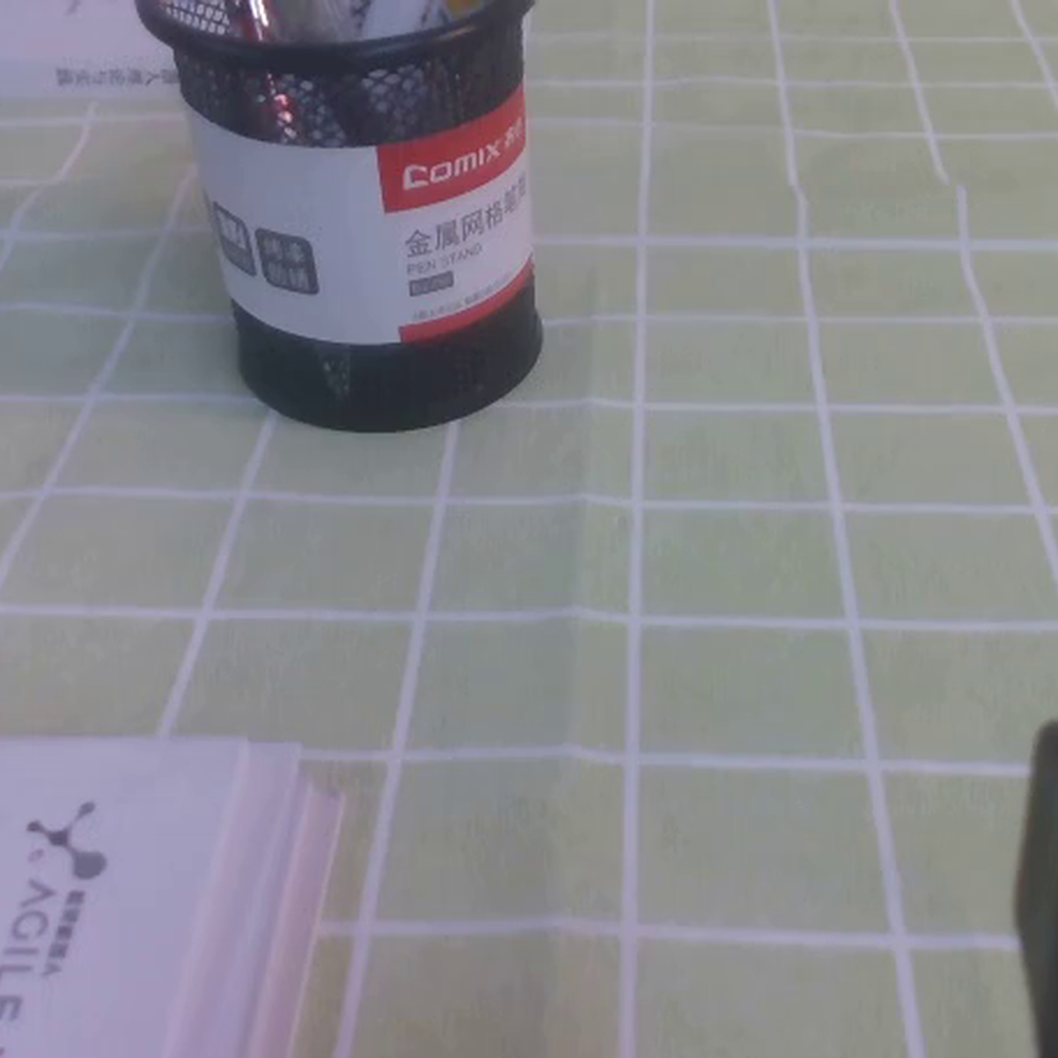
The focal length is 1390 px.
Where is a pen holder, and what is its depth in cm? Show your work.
Location: (364, 163)
Edges: (210, 217), (527, 207)
Size in the image = √((527 − 210)² + (217 − 207)²) = 317 px
True size ≈ 7.5 cm
Distance = focal length × true size ÷ size in the image = 1390 × 7.5 ÷ 317 = 32.9 cm
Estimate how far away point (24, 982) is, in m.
0.227
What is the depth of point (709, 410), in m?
0.359
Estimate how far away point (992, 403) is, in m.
0.360
